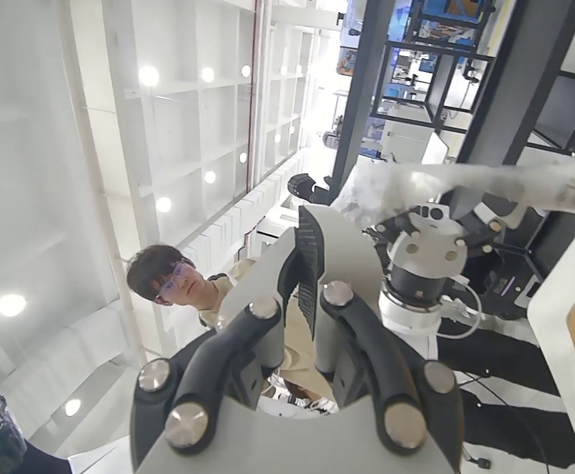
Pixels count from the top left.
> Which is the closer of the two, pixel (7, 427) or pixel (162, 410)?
pixel (162, 410)
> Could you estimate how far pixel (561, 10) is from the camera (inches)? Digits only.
17
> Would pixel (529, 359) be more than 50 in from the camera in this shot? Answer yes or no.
No.
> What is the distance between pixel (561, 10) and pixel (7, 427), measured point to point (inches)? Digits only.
41
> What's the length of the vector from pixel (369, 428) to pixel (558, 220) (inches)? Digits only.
45
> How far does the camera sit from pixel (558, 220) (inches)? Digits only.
33
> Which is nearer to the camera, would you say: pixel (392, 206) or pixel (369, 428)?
pixel (369, 428)
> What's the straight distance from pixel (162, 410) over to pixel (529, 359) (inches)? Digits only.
44
